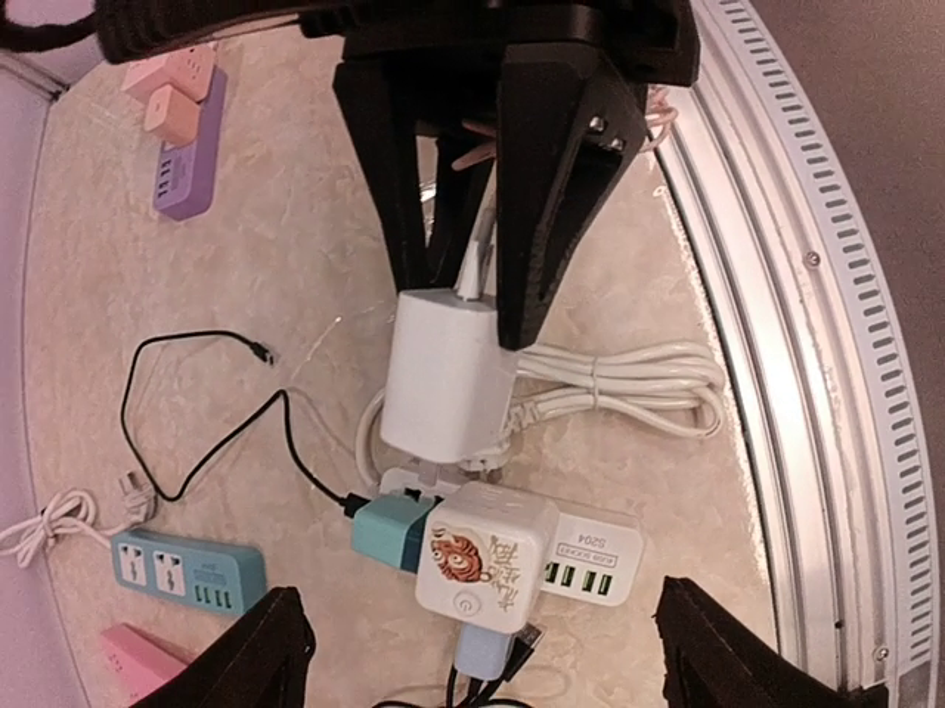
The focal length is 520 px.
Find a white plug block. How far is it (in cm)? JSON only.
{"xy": [443, 376], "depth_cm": 13.2}
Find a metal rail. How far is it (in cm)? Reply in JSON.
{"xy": [798, 295], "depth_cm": 28.5}
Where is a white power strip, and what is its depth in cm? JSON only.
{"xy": [598, 556], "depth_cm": 27.1}
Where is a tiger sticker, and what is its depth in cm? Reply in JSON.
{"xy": [458, 558], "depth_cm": 23.0}
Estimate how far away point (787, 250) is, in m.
0.289
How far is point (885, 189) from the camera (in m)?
0.272
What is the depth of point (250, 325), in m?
0.381
